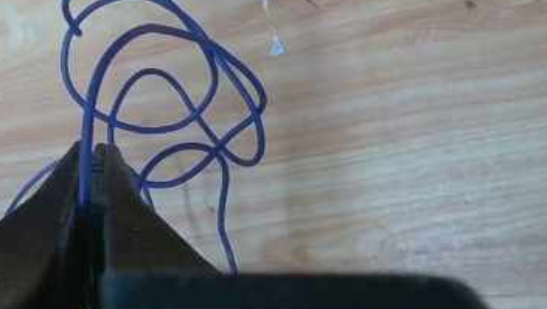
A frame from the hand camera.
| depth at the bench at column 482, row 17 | 23.5 cm |
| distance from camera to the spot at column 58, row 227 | 9.2 cm |
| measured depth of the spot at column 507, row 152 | 23.3 cm |
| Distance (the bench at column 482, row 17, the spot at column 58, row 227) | 18.2 cm |
